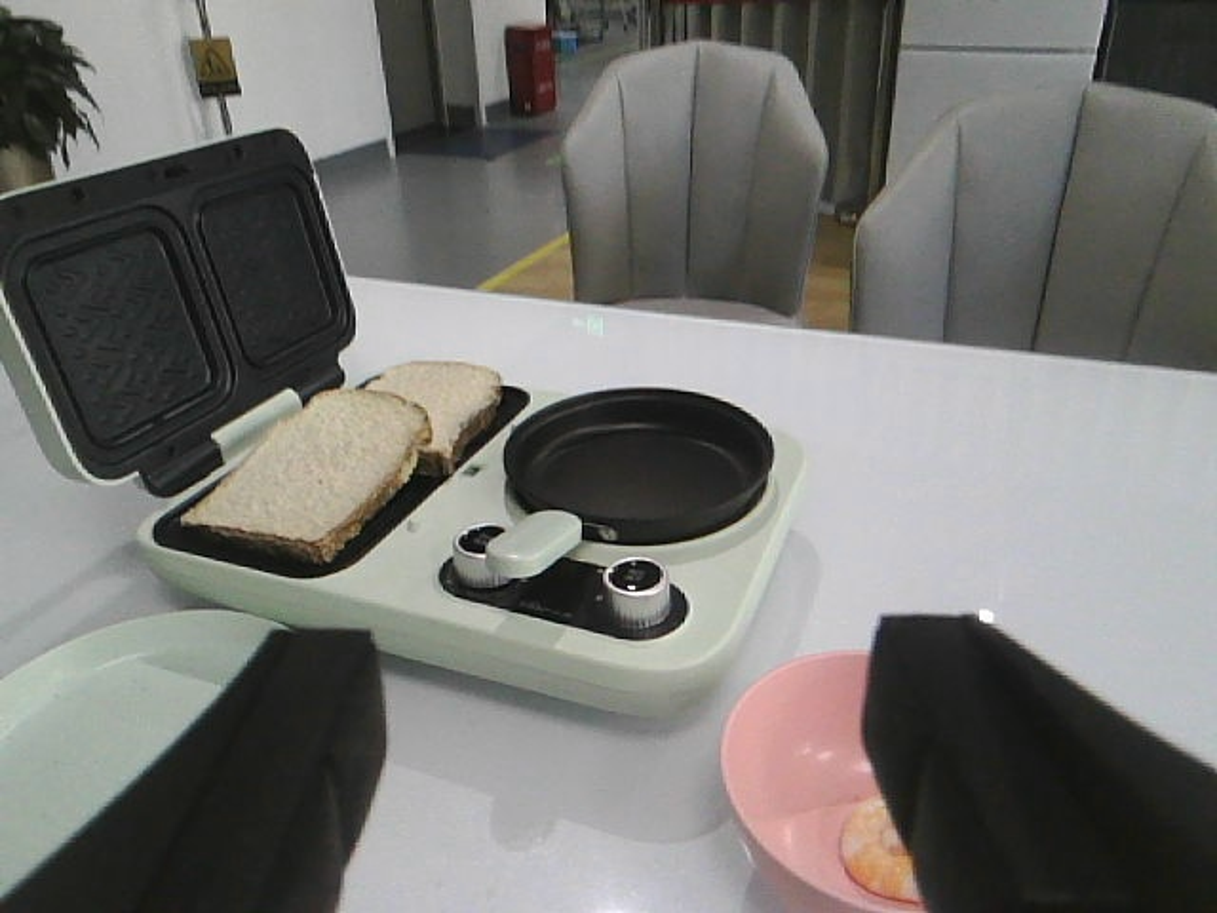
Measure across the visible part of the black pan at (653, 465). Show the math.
Actual span ≈ 15.6 cm
Edge pixels: (504, 466), (771, 466)
Apparent span = 771 - 504 = 267 px
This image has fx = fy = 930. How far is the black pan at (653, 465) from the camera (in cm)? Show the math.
Depth = focal length · actual span / apparent span = 930 · 15.6 / 267 = 54.3 cm
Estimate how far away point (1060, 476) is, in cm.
67.1
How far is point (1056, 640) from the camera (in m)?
0.52
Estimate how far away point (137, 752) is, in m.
0.46
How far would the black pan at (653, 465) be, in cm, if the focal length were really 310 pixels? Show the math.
Depth = focal length · actual span / apparent span = 310 · 15.6 / 267 = 18.1 cm
